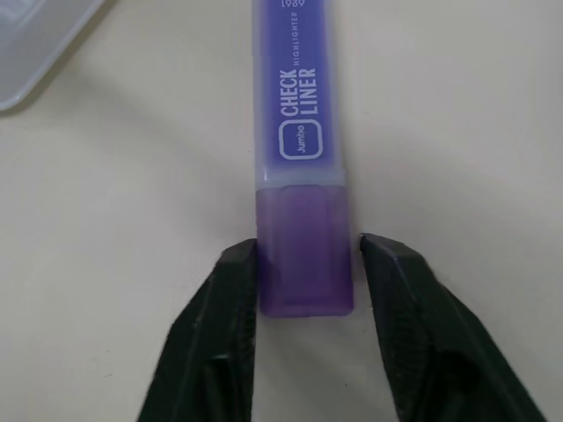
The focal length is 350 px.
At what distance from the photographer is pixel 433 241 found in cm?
10.8

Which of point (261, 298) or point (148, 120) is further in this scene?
point (148, 120)

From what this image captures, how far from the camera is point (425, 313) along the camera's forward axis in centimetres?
6.3

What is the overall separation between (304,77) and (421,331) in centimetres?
7.7

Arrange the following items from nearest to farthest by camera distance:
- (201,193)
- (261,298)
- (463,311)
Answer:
(463,311) → (261,298) → (201,193)

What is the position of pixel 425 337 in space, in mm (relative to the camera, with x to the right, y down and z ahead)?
(26, 22, 61)

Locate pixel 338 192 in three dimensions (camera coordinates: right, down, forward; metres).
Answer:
(0.018, -0.006, 0.099)

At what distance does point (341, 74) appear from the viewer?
0.117 meters

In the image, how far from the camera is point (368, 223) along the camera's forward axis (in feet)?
0.356

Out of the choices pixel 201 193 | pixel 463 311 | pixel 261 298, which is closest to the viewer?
pixel 463 311

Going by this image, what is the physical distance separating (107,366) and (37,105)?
0.304ft

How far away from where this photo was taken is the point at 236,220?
0.109 metres

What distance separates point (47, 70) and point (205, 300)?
11.2 centimetres

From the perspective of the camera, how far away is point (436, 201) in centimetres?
11.1

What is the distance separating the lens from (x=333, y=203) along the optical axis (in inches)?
3.87

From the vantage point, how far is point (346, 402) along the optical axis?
96 mm

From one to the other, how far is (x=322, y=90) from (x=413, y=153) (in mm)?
37

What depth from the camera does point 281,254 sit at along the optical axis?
0.090 meters

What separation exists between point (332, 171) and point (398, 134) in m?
0.032

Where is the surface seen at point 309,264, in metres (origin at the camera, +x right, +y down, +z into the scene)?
(0.009, 0.014, 0.091)

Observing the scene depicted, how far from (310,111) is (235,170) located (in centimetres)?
3.0

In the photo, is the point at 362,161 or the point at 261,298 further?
the point at 362,161
